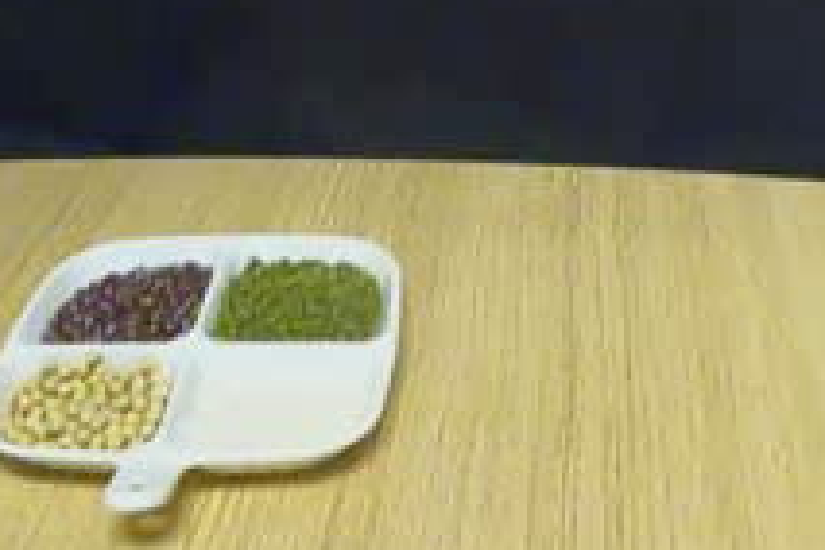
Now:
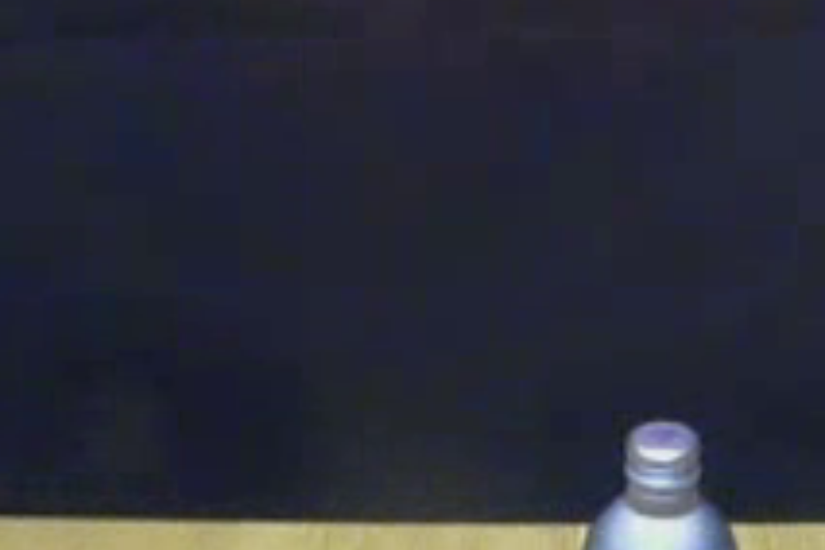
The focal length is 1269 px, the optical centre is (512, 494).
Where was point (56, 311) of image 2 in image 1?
out of view
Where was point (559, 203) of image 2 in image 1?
out of view
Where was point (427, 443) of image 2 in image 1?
[657, 115]
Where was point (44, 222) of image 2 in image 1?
out of view
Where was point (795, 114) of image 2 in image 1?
out of view
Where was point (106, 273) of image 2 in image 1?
out of view
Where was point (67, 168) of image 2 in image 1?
out of view
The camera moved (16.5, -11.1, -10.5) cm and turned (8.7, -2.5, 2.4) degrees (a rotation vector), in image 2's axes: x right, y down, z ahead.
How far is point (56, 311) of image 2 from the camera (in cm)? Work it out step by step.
In image 1: out of view, so can't triangulate
Estimated depth ≈ 81.9 cm
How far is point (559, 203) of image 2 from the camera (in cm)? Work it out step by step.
In image 1: out of view, so can't triangulate
Estimated depth ≈ 73.8 cm
